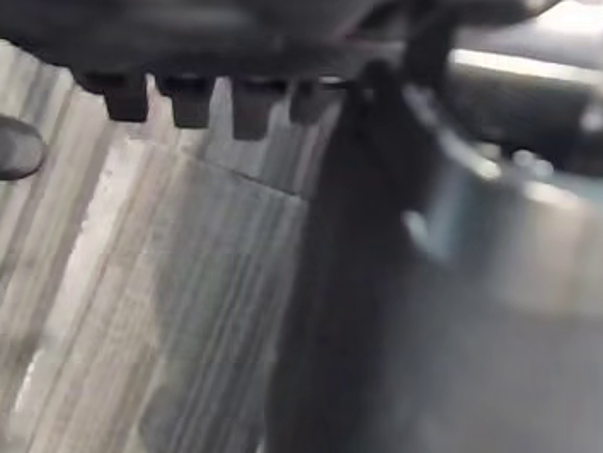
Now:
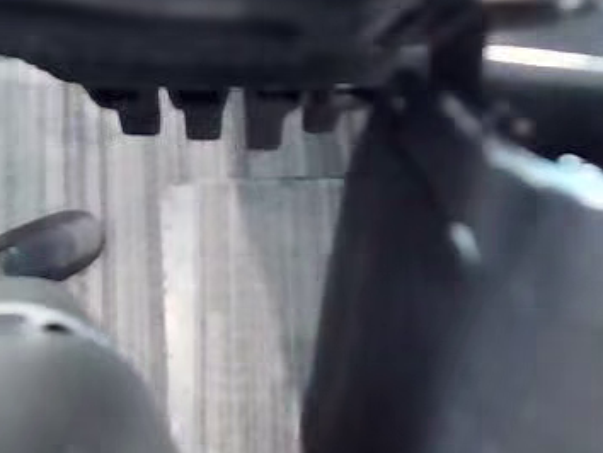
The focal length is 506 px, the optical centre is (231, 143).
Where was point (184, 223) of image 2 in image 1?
[124, 176]
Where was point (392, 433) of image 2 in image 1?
on the gripper
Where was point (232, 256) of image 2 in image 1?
[156, 222]
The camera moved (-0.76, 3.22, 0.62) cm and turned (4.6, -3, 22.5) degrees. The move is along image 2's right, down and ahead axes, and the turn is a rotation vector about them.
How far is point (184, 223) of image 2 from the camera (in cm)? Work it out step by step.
Match in image 1: (124, 176)
Lens distortion: small
Without the rotation = (124, 176) rotated by (-4.6, 3, -22.5) degrees = (178, 249)
Shift in y = 249 - 223 = 26 px
Pixels from centre = 249 - 143 = 106 px
Depth = (focal length × move down - pixels from centre × move ahead) / shift = (506 × 3.22 - 106 × 0.62) / 26 = (1629.32 - 65.72) / 26 = 1563.6 / 26 = 60.1 cm
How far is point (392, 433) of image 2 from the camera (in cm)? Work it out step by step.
Match in image 1: it moves with the camera, so can't triangulate
Depth by eye ≈ 5.2 cm
